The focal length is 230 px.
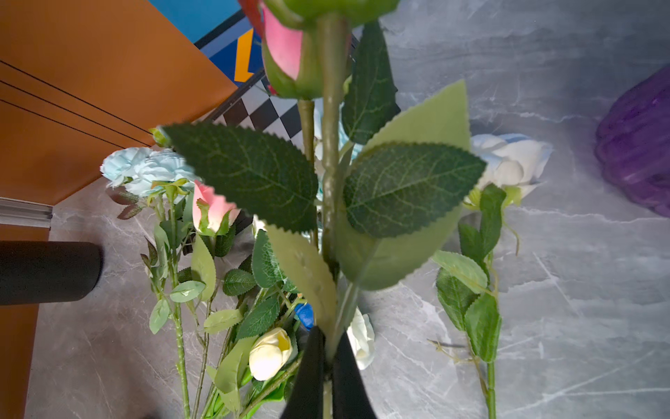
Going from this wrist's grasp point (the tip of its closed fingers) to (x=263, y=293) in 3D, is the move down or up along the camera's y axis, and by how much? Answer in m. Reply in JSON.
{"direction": "down", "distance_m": 0.036}

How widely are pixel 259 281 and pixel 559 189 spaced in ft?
0.882

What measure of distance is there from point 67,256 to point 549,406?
63.5cm

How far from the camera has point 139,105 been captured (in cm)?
39.3

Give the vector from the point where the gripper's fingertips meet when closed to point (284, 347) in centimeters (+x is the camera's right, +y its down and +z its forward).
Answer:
(-4.0, 7.2, 12.1)

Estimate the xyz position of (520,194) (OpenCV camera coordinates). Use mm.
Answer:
(145, -7, 175)

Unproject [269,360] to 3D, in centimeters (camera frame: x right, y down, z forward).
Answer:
(-5.2, 13.1, 21.1)

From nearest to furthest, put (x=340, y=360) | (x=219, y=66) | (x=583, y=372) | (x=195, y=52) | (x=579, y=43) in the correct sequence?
1. (x=340, y=360)
2. (x=583, y=372)
3. (x=579, y=43)
4. (x=195, y=52)
5. (x=219, y=66)

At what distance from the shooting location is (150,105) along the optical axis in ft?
1.311

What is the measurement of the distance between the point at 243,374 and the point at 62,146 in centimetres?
52.1

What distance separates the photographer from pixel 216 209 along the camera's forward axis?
9.69 inches

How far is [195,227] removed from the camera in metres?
0.252

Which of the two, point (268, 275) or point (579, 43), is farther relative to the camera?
point (579, 43)

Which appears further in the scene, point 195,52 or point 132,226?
point 132,226

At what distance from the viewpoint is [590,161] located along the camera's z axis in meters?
0.201

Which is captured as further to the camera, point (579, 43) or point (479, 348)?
point (579, 43)

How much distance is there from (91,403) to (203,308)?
25.7cm

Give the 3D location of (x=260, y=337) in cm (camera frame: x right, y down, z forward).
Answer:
(-6.4, 11.9, 22.6)

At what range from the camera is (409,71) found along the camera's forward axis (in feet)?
0.918

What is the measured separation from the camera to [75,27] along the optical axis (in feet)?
0.917

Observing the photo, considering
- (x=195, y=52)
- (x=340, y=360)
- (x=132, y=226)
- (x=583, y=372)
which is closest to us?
(x=340, y=360)

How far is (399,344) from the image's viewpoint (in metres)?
0.224

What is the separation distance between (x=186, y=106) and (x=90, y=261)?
0.991 feet

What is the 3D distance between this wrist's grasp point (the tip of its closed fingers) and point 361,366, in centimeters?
14.0

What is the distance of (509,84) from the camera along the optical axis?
0.238 meters

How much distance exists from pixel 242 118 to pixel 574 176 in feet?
1.174

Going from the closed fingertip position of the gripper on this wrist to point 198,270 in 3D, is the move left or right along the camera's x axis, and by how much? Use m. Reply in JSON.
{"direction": "left", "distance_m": 0.142}
